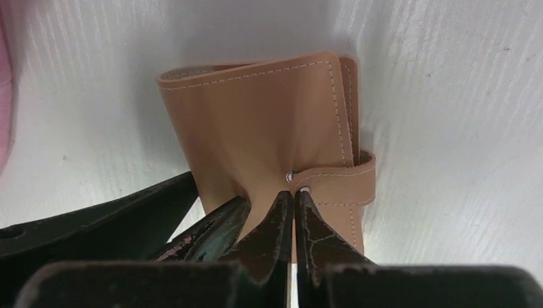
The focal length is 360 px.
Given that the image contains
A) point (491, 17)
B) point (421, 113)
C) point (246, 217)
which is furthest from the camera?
point (246, 217)

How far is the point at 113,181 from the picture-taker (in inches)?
7.72

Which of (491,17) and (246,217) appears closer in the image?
(491,17)

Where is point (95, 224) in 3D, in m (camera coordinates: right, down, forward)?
(-0.061, 0.025, 0.130)

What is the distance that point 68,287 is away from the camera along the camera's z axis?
34 millimetres

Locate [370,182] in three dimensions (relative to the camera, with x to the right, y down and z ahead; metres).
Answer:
(0.043, 0.012, 0.155)

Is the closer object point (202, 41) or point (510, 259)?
point (202, 41)

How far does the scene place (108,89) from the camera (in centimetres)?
16.7

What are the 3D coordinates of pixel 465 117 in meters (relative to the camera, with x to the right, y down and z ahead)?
(0.080, -0.015, 0.143)

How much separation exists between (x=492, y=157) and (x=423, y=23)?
0.07 metres

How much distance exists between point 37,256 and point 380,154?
0.13m

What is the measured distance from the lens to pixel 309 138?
144 mm

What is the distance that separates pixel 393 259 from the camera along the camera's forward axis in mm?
192

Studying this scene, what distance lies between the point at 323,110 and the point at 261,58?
1.31 inches

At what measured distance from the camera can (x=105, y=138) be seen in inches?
7.16

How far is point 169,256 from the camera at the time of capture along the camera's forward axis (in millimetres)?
124

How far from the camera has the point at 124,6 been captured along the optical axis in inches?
5.71

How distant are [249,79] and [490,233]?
0.457 feet

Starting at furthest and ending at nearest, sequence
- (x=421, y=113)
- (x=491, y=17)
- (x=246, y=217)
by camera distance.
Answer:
(x=246, y=217)
(x=421, y=113)
(x=491, y=17)

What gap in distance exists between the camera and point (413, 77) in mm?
138

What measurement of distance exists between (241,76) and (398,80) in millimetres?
62

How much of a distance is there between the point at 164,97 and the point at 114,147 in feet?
0.18

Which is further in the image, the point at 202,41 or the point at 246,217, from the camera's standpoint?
the point at 246,217
